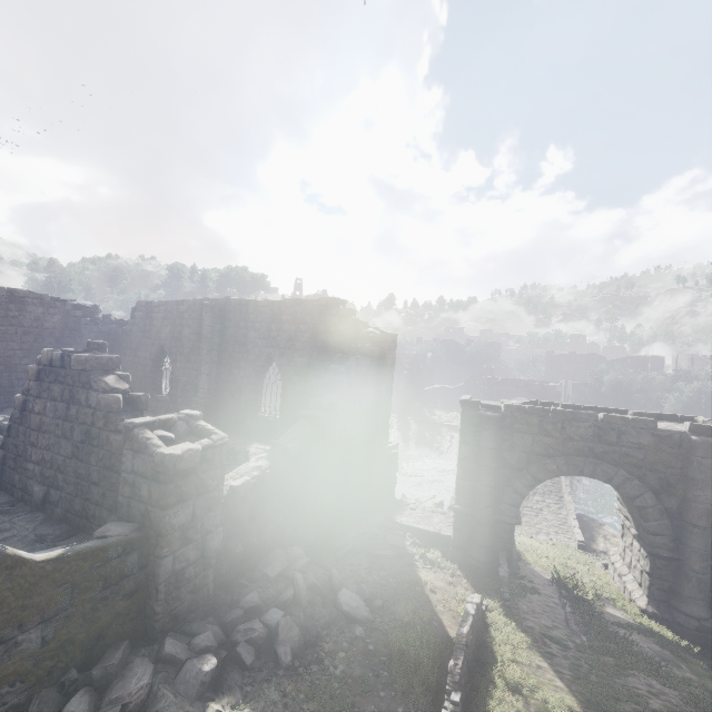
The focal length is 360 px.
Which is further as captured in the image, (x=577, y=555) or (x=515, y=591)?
(x=577, y=555)

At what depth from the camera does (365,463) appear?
14.8m

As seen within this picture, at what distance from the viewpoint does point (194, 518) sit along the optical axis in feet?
22.3

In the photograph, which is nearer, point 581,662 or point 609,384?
point 581,662

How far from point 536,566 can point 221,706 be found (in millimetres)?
11457

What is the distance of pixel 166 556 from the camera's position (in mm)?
6320

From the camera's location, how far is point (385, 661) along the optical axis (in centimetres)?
688

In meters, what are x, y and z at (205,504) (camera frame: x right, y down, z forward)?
(-2.97, 2.93, 7.01)

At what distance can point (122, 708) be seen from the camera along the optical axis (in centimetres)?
497

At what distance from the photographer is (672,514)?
33.8 feet

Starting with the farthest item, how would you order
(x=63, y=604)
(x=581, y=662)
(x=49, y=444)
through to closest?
(x=49, y=444)
(x=581, y=662)
(x=63, y=604)

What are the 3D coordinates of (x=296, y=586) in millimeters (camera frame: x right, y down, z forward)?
(-1366, 5299, 8172)

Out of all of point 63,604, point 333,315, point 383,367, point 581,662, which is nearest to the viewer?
point 63,604

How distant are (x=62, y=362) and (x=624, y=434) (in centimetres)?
1537

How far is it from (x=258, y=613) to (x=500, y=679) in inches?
193

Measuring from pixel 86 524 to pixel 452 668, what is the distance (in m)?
8.01

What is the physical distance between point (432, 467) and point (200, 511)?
29.0 m

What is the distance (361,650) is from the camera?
24.3 ft

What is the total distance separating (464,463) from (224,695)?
904 cm

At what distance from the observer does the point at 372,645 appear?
24.7 ft

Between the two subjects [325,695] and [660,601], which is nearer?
[325,695]

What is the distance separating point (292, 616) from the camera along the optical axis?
298 inches

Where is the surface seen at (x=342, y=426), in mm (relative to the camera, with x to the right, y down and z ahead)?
(-501, 2547, 12836)
